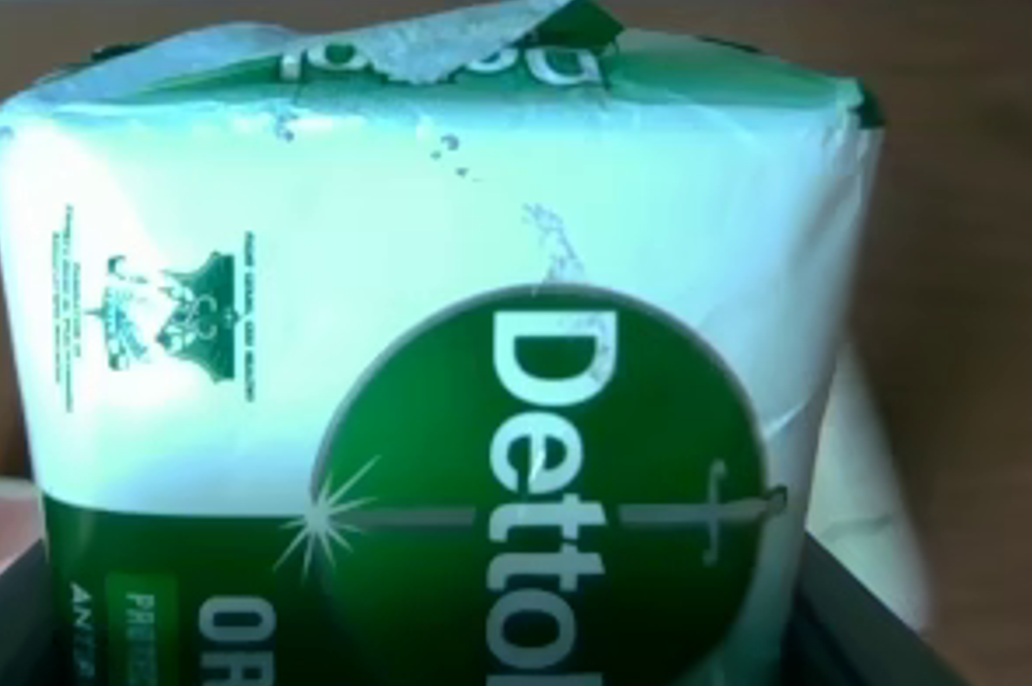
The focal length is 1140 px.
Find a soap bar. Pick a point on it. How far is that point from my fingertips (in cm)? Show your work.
Where the fingertips would meet: at (431, 600), depth ≈ 9.5 cm
Soap bar: at (432, 257), depth ≈ 6.6 cm
Ahead = object depth − fingertip depth = 6.6 − 9.5 = -2.9 cm
Right of the fingertips ≈ 0.0 cm
Down from the fingertips ≈ -3.1 cm
Straight-line distance = √(ahead² + right² + down²) = √((-2.9)² + 0.0² + (-3.1)²) = 4.2 cm
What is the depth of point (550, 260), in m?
0.07
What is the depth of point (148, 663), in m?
0.07
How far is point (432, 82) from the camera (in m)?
0.07
